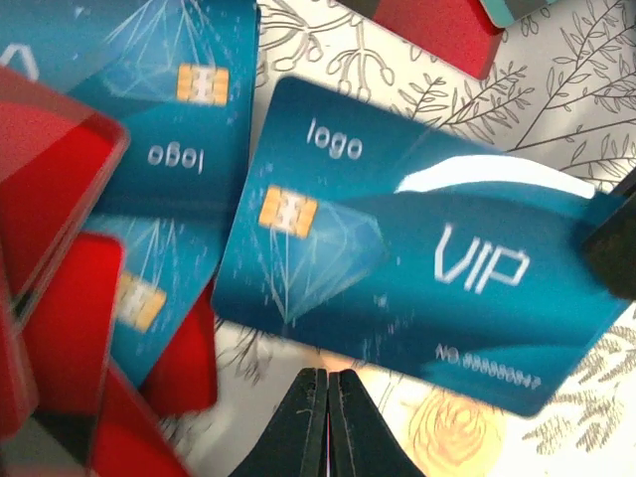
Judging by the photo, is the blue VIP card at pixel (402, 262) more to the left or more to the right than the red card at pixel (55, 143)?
right

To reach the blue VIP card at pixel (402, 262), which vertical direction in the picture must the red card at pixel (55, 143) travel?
down

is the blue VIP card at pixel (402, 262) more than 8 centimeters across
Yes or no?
no

